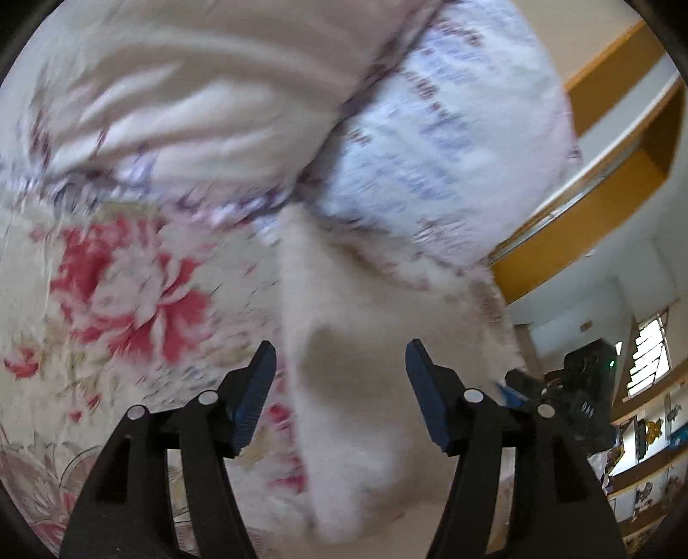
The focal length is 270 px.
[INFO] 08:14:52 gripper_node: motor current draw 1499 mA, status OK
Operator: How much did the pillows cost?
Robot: The photo can't tell me that.
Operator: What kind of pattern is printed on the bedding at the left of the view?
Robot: It has large red and pink flowers on a pale background.
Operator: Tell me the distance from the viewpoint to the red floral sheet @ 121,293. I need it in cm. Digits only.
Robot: 12.2
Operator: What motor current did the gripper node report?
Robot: 1499 mA
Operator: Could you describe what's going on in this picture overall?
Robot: A black two-fingered gripper is reaching over a bed, with a pale piece of cloth lying between its fingers. Pillows are at the top of the view, and a room with shelves and a bright window is visible off to the right. The wide lens makes everything look curved and tilted.
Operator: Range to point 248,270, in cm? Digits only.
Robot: 19.5
